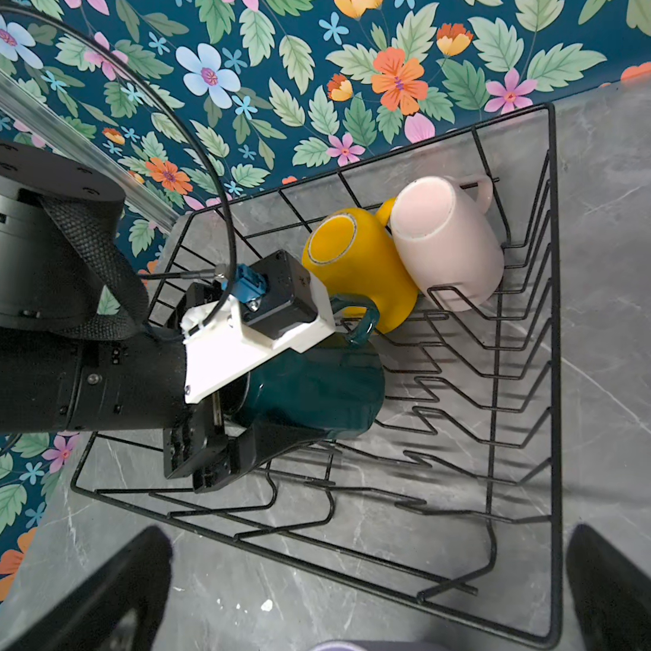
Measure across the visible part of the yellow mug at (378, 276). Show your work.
True span ≈ 11.5 cm
Endpoints: (325, 219), (411, 311)
Span in the image = √((411 - 325)² + (311 - 219)²) = 126 px
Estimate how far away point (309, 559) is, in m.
0.367
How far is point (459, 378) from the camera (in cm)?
37.1
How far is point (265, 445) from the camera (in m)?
0.235
